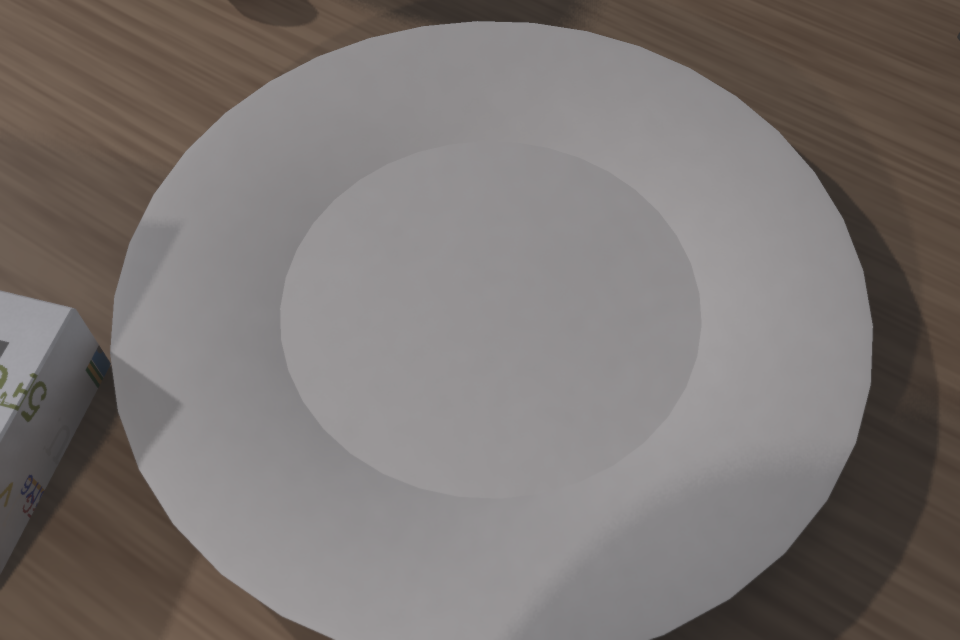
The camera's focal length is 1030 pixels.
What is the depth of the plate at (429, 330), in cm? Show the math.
Real span: about 23.5 cm
Edges: (112, 330), (872, 330)
Apparent span = 872 - 112 = 760 px
Distance from the camera = focal length * real span / apparent span = 1030 * 23.5 / 760 = 31.8 cm
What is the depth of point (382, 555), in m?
0.284
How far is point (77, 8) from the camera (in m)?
0.415
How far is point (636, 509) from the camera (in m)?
0.292
